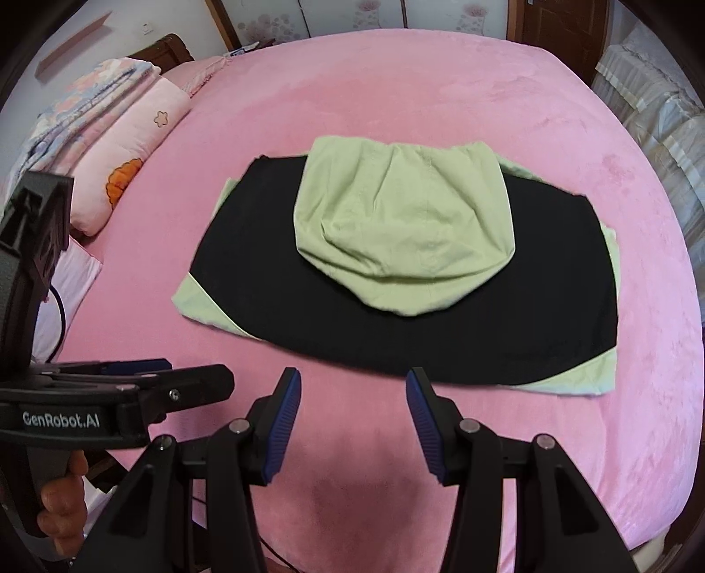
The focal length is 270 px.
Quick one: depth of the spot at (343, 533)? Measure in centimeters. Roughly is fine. Roughly 20 centimeters
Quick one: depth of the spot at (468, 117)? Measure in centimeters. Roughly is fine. Roughly 38 centimeters
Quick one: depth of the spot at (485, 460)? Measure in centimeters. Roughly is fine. Roughly 6 centimeters
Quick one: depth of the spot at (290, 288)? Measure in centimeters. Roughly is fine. Roughly 30 centimeters
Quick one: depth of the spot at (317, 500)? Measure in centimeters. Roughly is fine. Roughly 22 centimeters
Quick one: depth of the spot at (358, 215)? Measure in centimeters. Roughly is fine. Roughly 31 centimeters
